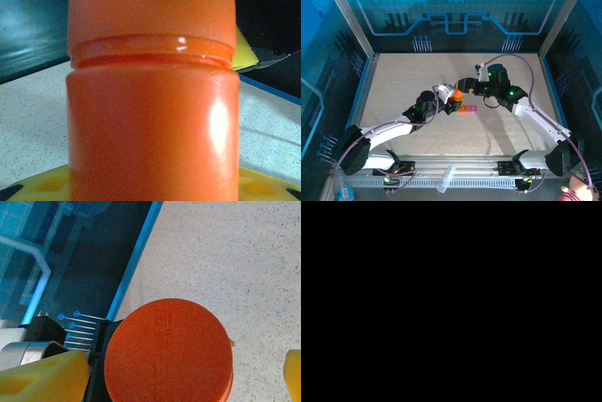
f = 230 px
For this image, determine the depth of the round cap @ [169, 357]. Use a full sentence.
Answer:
From the lens, the round cap @ [169, 357] is about 3 inches away.
